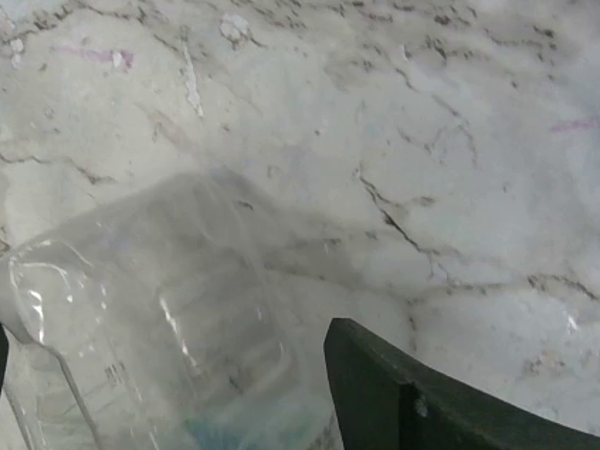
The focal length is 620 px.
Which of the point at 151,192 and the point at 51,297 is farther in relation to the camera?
the point at 151,192

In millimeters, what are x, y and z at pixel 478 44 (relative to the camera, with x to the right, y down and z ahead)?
(39, -41, 150)

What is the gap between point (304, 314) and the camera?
181 millimetres

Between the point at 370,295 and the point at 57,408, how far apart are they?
0.088 metres

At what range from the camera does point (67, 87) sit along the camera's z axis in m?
0.173

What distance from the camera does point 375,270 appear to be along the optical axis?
17.2 cm

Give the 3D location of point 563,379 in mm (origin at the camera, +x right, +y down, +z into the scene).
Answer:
(67, 40, 171)

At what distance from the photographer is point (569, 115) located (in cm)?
15.1

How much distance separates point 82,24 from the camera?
167 millimetres

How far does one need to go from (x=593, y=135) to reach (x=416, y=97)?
0.039 meters

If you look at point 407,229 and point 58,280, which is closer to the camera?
point 58,280

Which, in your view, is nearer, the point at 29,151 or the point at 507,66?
the point at 507,66

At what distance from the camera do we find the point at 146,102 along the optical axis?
0.170 meters

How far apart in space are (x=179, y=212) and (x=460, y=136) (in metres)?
0.074

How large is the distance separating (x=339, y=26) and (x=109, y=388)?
104 millimetres

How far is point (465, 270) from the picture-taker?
167 mm

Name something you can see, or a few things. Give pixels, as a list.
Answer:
- clear crumpled bottle (138, 379)

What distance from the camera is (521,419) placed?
3.60 inches
